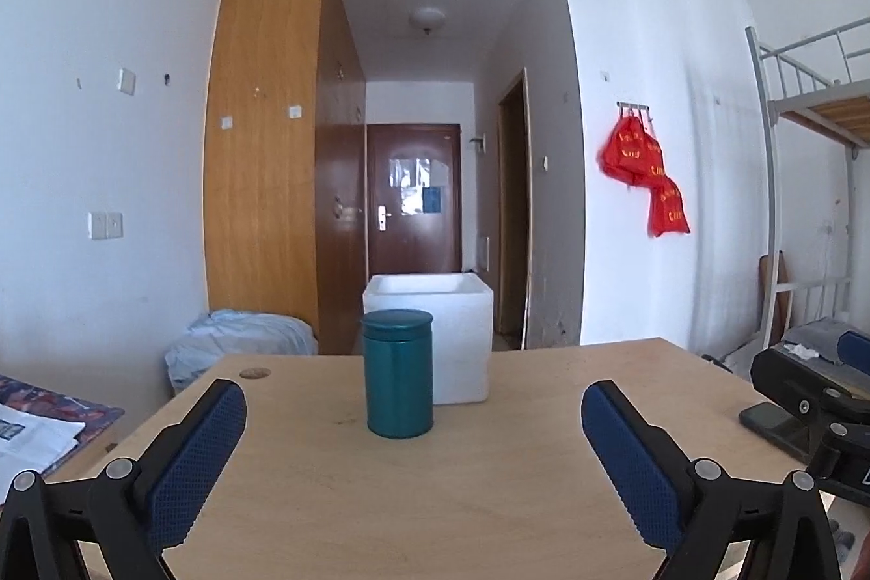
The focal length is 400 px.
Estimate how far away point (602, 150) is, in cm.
170.3
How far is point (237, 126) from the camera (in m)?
1.75
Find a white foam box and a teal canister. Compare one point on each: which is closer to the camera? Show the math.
White foam box: at (459, 301), depth ≈ 51.9 cm
Teal canister: at (397, 336), depth ≈ 43.9 cm
Comparison: 43.9 < 51.9
Closer: teal canister
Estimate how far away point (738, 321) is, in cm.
183.9
